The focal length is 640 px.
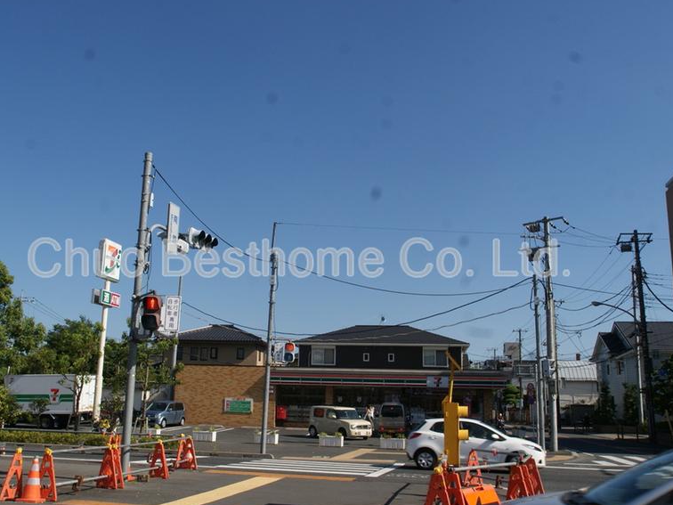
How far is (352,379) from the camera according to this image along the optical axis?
43230 mm

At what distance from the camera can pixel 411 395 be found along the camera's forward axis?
1774 inches

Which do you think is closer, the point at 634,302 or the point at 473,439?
the point at 473,439

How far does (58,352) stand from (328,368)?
19.8m

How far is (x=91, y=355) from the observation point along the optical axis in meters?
24.6

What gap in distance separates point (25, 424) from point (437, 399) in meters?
26.7

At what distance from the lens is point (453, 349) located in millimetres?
45619

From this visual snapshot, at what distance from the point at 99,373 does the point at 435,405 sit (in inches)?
1048

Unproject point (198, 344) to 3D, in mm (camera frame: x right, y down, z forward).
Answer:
(-10516, 7014, 47959)

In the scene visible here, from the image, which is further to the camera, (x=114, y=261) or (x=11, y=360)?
(x=11, y=360)

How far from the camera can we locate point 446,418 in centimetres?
999

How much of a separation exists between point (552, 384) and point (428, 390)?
17806mm

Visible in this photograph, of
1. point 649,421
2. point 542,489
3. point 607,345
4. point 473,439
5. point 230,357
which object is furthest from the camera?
point 607,345

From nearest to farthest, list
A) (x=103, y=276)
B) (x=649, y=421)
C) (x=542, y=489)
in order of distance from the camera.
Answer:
(x=542, y=489), (x=103, y=276), (x=649, y=421)

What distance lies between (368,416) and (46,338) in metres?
18.7

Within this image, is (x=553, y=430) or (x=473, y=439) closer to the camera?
(x=473, y=439)

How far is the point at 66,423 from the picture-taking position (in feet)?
115

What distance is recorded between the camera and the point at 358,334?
49.2 meters

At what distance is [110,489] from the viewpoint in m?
12.0

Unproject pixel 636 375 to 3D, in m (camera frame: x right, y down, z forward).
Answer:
(24.39, 10.06, 53.27)

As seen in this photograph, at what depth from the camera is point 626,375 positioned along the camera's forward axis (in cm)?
5566

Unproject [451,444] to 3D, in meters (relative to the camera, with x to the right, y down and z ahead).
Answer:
(1.77, 2.98, 9.92)

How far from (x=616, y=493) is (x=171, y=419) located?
36.7 metres
